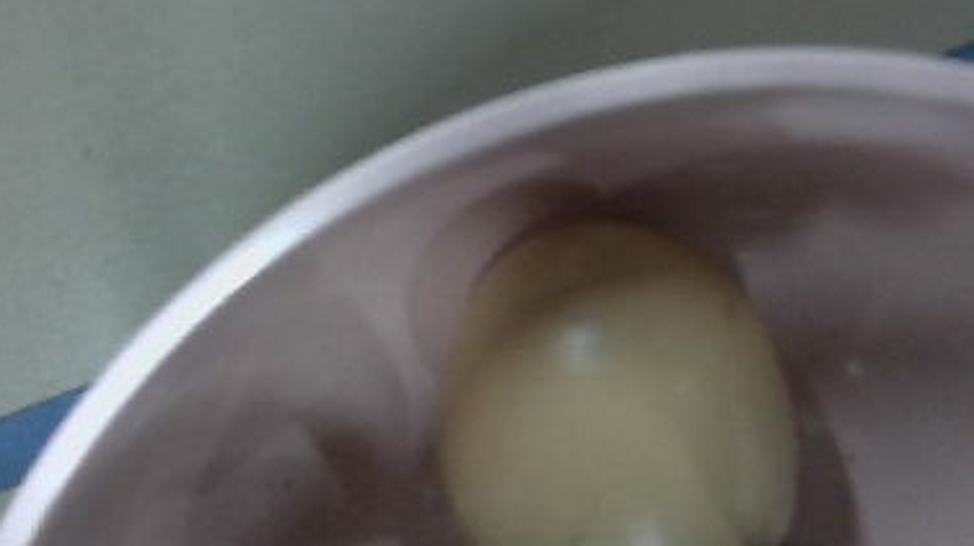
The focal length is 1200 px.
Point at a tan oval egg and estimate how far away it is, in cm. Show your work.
Pixel: (615, 425)
Opposite edges: (447, 491), (781, 379)
Span in pixels = √((781 - 447)² + (491 - 379)²) = 352 px
Physical span ≈ 4.3 cm
Distance = focal length · physical span / span in pixels = 1200 · 4.3 / 352 = 14.7 cm
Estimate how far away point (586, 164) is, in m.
0.158
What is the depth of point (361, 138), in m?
0.169
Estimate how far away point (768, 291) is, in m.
0.163
